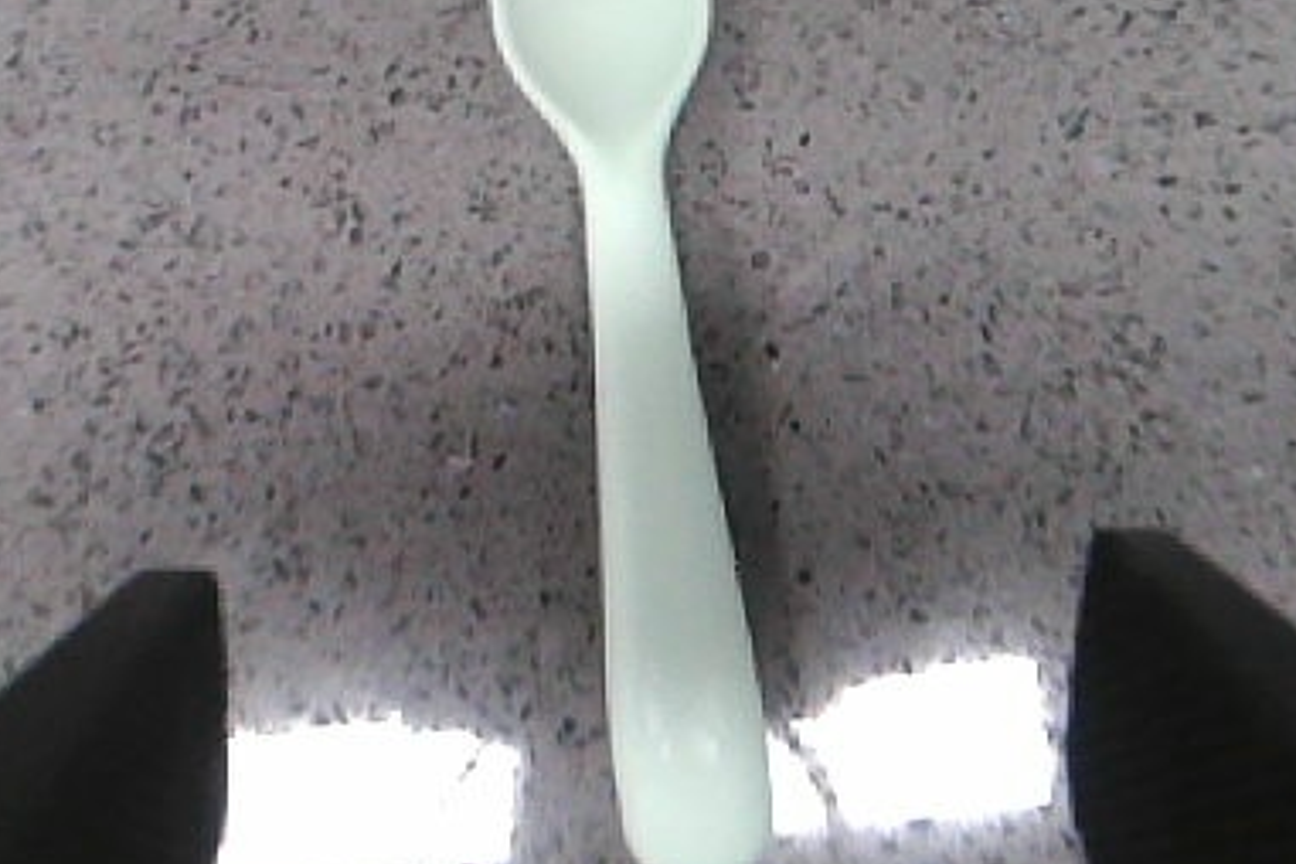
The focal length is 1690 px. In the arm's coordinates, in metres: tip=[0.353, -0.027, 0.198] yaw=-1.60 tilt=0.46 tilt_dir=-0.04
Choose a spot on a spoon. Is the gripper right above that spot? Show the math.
Spoon: at (630, 314)
Spot straight below the gripper: (615, 522)
Offset right in the picture ~ 0.001 m
Offset up in the picture ~ 0.029 m
Picture right, in the arm's axes = (cos(yaw), sin(yaw)) = (cos(-1.60), sin(-1.60)) = (-0.029, -1.000)
Picture up, in the arm's axes = (-sin(yaw), cos(yaw)) = (1.000, -0.029)
Move = offset right * picture right + offset up * picture up = 0.001 * (-0.029, -1.000) + 0.029 * (1.000, -0.029) = (0.029, -0.002) m
New position = tip + move = (0.353, -0.027) + (0.029, -0.002) = (0.382, -0.029) m
Distance to move = sqrt(0.029**2 + (-0.002)**2) = 0.029 m
Lined up (within 0.02 m)? 0.029 >= 0.02, so no
